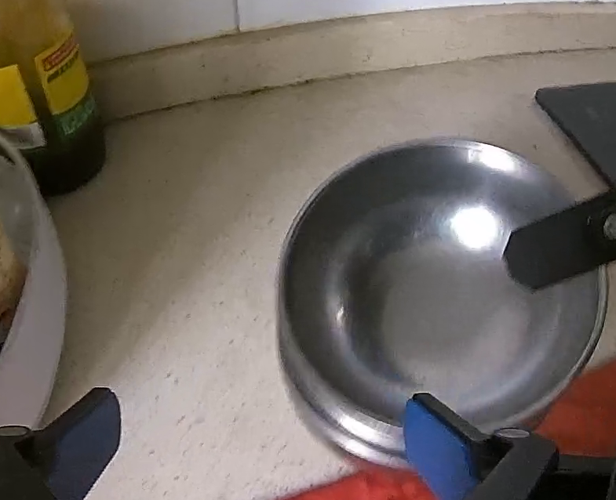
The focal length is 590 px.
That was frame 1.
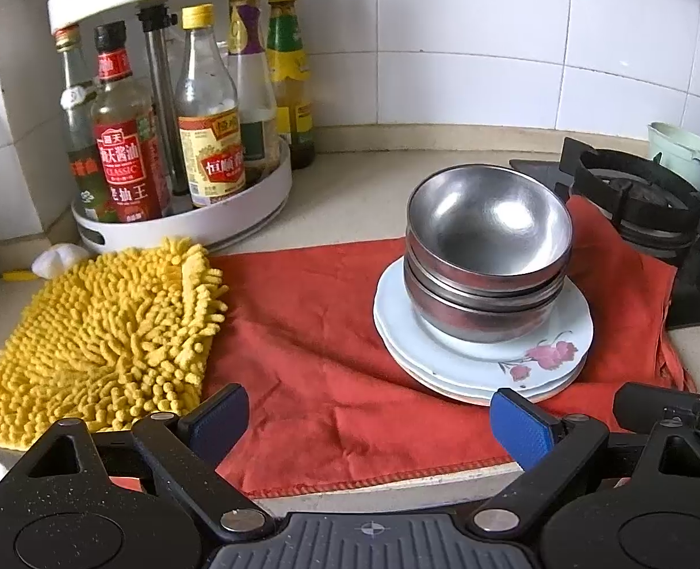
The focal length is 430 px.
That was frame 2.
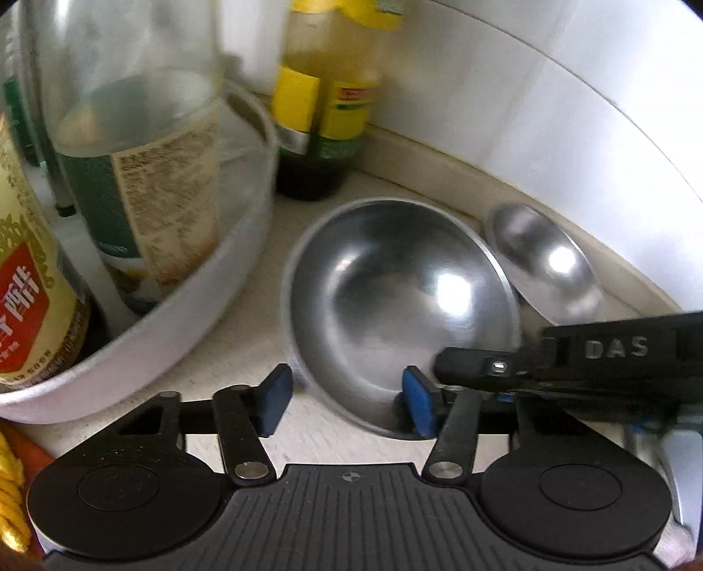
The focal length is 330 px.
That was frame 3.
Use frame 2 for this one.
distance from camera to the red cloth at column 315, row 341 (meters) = 0.322
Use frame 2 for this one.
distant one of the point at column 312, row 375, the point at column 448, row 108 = point at column 448, row 108
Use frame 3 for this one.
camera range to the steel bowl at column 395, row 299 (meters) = 0.178
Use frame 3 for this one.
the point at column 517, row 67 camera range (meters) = 0.181
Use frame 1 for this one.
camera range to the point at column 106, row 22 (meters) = 0.353
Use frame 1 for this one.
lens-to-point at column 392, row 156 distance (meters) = 0.216
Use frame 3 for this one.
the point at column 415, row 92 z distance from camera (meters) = 0.225
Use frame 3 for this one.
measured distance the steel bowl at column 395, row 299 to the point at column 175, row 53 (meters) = 0.153
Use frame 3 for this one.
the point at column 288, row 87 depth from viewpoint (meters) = 0.167
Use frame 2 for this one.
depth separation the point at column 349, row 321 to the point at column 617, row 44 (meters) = 0.194
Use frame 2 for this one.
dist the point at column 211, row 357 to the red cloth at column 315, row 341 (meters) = 0.080
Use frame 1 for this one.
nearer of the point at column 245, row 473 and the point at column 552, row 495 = point at column 552, row 495
